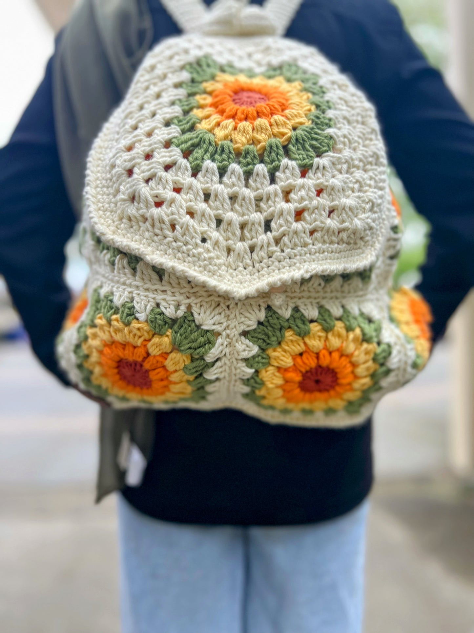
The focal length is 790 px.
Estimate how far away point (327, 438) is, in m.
0.883
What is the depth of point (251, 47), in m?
0.822
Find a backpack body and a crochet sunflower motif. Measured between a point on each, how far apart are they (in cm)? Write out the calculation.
Backpack body: at (243, 240), depth: about 73.8 cm
Crochet sunflower motif: at (251, 116), depth: about 74.7 cm
Gap in the image plane: about 11.8 cm
Depth gap = 74.7 - 73.8 = 0.9 cm
Total distance = sqrt(gap in the image plane^2 + depth gap^2) = sqrt(11.8^2 + 0.9^2) = 11.8 cm
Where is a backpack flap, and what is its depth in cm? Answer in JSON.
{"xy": [242, 166], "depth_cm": 73.2}
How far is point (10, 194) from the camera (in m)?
0.872
